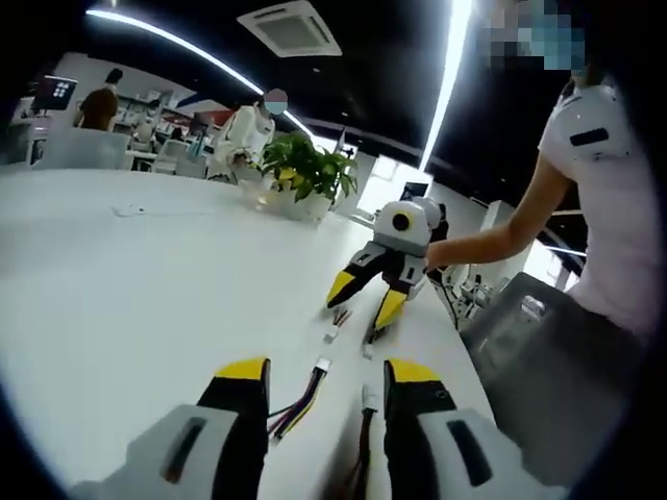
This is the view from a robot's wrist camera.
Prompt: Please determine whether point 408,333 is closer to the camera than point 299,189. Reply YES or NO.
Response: YES

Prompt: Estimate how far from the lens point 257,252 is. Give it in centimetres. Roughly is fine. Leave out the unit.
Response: 34

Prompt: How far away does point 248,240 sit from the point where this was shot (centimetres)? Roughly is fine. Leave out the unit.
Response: 38

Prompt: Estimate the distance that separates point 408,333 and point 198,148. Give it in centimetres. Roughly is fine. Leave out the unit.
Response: 452

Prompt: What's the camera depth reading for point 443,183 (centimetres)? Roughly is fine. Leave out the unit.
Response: 493

